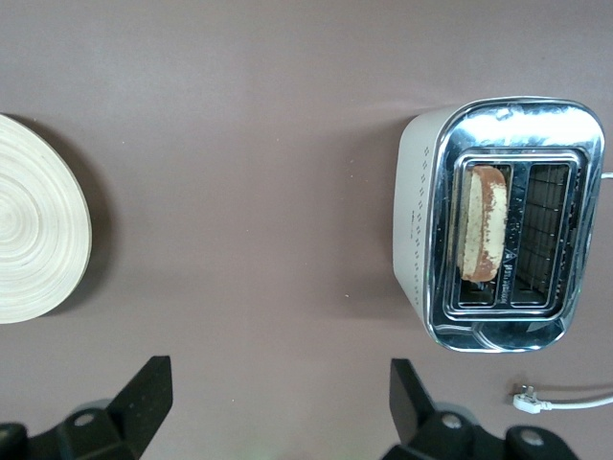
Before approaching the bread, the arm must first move 172 millimetres right and 46 millimetres up.
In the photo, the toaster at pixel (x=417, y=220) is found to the right of the gripper.
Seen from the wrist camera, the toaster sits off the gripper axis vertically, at 45 millimetres up.
